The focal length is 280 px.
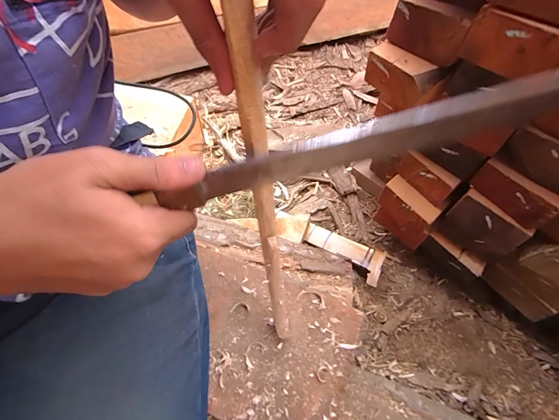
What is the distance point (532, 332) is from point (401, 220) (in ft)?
1.218

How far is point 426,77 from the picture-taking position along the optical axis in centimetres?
47.4

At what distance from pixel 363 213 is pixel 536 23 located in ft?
1.772

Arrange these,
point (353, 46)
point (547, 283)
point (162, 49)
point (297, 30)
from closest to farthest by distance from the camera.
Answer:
1. point (297, 30)
2. point (547, 283)
3. point (162, 49)
4. point (353, 46)

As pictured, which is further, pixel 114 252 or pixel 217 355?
pixel 217 355

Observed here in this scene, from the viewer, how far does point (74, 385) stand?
0.232 meters

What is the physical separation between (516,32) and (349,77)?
3.519 ft

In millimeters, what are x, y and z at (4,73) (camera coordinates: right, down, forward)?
(-143, -71, 147)

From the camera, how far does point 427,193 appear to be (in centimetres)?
59.5

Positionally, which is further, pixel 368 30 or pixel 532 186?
pixel 368 30

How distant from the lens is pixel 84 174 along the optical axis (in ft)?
0.464

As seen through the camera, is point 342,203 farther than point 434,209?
Yes

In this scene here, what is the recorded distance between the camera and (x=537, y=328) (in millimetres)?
615

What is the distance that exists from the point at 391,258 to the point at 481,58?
479 millimetres

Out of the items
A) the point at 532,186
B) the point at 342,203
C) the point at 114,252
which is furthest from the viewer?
the point at 342,203

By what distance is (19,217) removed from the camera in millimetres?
131

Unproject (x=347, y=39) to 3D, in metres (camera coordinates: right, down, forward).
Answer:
(0.368, -0.918, 1.522)

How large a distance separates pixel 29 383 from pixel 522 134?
68.4 cm

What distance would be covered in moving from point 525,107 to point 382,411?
1.760 feet

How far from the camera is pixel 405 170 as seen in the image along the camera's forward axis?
0.620 metres

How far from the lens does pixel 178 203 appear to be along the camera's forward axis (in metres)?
0.175

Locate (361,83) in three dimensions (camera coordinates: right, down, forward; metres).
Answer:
(0.374, -0.575, 1.280)

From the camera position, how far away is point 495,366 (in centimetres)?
58.9
